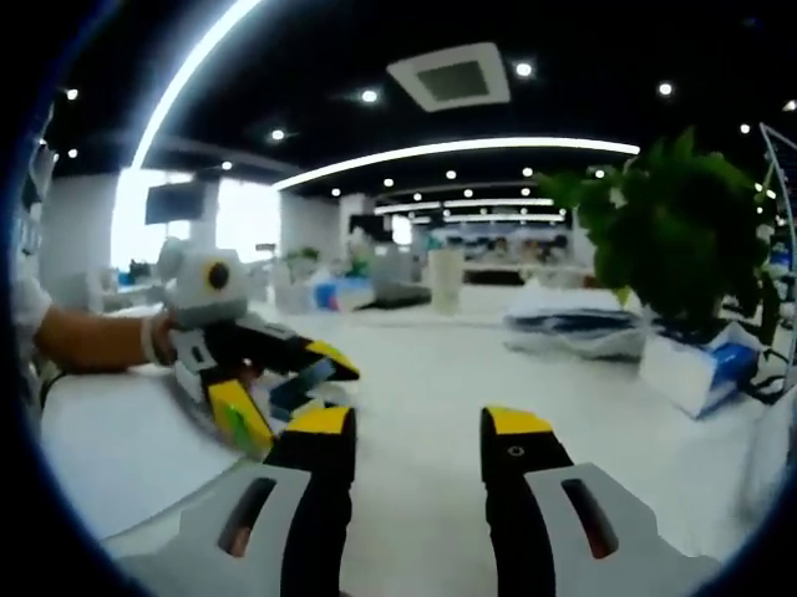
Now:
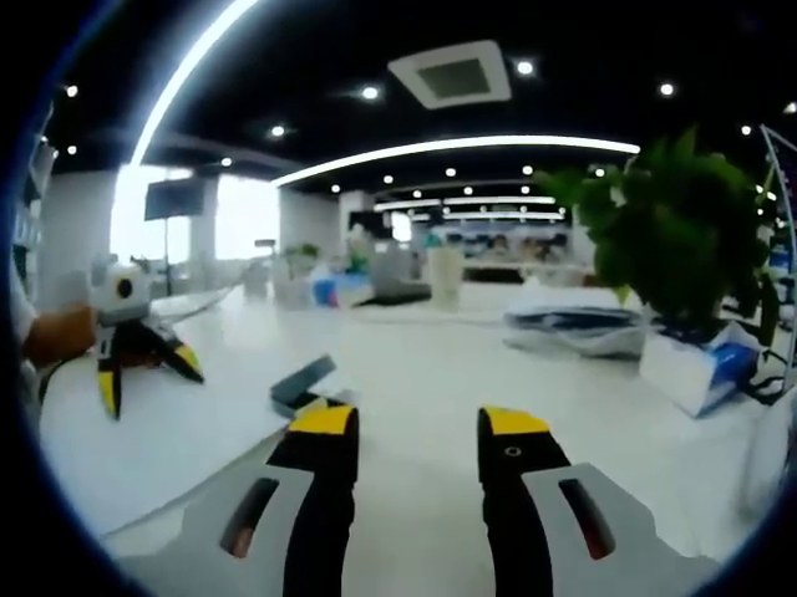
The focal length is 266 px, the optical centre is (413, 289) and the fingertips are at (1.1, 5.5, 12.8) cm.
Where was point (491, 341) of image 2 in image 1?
[491, 344]
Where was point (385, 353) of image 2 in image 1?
[383, 358]
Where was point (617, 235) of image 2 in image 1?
[616, 237]
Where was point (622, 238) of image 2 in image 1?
[621, 239]
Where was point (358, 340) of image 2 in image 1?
[359, 343]
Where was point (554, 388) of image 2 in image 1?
[552, 393]
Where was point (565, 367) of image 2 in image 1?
[566, 369]
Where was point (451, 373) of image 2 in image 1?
[448, 379]
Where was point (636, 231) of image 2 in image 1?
[636, 233]
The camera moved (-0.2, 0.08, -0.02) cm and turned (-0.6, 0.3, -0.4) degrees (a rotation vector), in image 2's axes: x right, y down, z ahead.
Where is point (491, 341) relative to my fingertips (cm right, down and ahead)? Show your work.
Same point in image 1: (491, 344)
Lens distortion: small
Corrected for the turn = (491, 344) rotated by (0.6, -0.3, 0.4) degrees = (489, 342)
Parallax in x = 489 − 491 = -2 px, too small to triangulate
Depth ≈ 34.4 cm
Right of the camera ≈ 10.5 cm
Down from the camera ≈ 7.1 cm
Offset = (right, down, depth) − fingertips = (10.5, 7.1, 34.4) − (1.1, 5.5, 12.8) = (9.4, 1.6, 21.6) cm
Is that point where the fingertips would close? no
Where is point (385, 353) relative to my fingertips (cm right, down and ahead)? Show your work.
Same point in image 1: (383, 358)
Lens distortion: small
Corrected for the turn = (383, 358) rotated by (0.6, -0.3, 0.4) degrees = (381, 355)
Parallax in x = 381 − 385 = -4 px, too small to triangulate
Depth ≈ 31.0 cm
Right of the camera ≈ -3.3 cm
Down from the camera ≈ 7.7 cm
Offset = (right, down, depth) − fingertips = (-3.3, 7.7, 31.0) − (1.1, 5.5, 12.8) = (-4.4, 2.2, 18.2) cm
Is that point where the fingertips would close? no
